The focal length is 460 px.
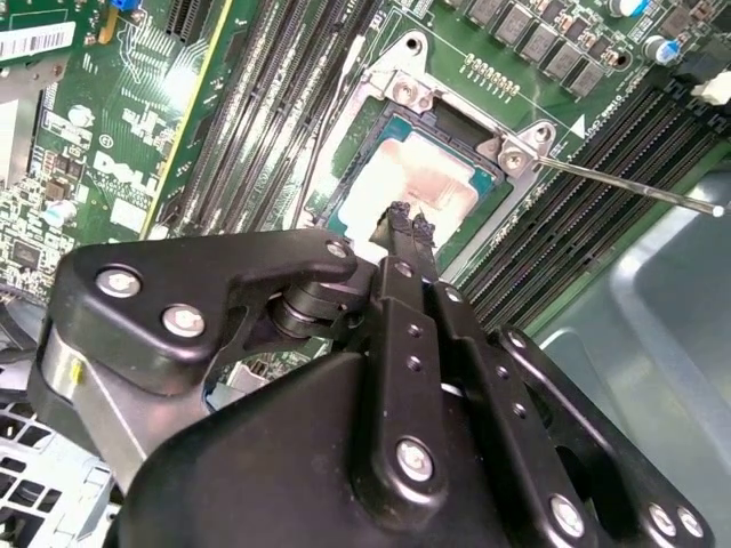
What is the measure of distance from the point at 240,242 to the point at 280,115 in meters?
0.083

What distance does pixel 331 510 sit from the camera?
0.057 meters

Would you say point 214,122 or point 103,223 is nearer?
point 214,122

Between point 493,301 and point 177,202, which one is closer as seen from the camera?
point 177,202

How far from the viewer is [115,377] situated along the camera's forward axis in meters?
0.066

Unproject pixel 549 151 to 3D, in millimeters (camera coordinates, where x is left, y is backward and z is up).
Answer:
(-69, -167, 45)

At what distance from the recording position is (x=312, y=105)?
0.160 m

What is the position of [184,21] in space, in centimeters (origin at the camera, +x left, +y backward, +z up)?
(5.6, -14.0, 7.8)

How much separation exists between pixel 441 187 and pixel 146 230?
10.5 centimetres

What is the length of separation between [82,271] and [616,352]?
0.581 ft

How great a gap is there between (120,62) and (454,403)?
0.516 feet

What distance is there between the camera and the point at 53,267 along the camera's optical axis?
0.678 ft

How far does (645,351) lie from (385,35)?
0.143m

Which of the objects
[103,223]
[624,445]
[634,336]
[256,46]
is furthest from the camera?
[103,223]

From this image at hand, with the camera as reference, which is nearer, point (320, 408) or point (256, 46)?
point (320, 408)

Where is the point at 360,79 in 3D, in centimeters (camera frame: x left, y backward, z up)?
(0.1, -15.5, 6.6)

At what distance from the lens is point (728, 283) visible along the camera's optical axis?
5.82 inches

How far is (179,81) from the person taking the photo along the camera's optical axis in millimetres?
159

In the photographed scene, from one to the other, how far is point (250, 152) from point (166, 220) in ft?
0.137

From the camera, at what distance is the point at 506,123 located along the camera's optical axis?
0.530 feet

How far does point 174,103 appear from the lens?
164mm

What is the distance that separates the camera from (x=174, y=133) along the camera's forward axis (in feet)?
0.557

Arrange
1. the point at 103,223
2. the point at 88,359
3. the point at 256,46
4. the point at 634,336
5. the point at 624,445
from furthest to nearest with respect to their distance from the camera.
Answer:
the point at 103,223
the point at 634,336
the point at 256,46
the point at 624,445
the point at 88,359
